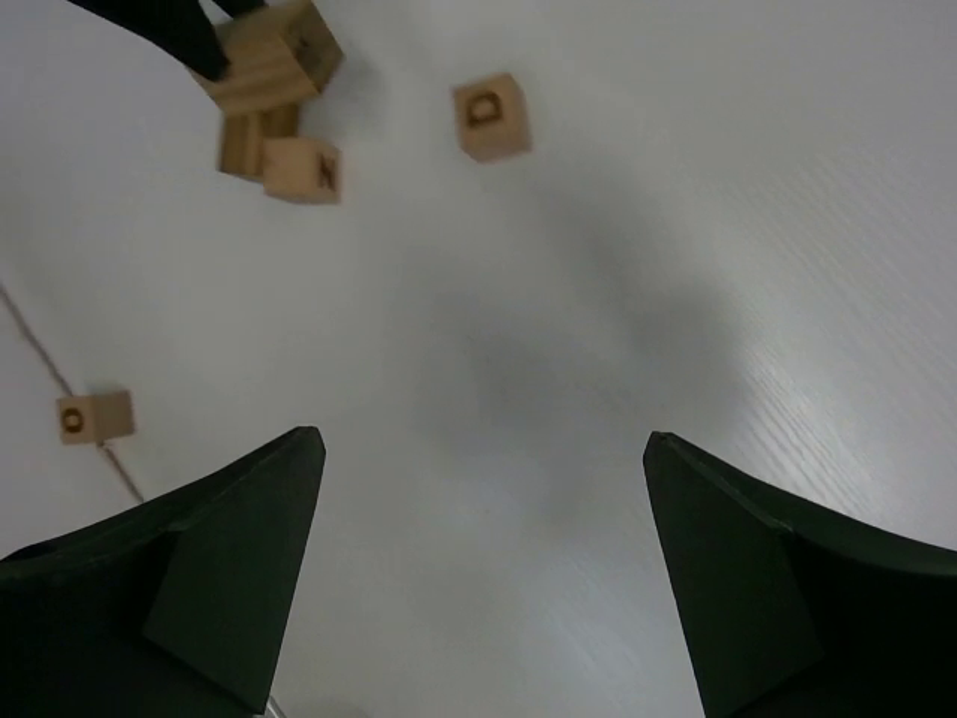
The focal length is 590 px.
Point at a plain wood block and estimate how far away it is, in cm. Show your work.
Position in the image: (301, 168)
Edge pixels: (263, 170), (340, 170)
Size in pixels = 340 - 263 = 77 px
Actual size ≈ 4.0 cm
Distance = focal length × actual size / size in pixels = 590 × 4.0 / 77 = 30.6 cm
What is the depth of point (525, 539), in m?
0.314
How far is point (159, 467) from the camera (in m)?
0.387
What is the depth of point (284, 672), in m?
0.367
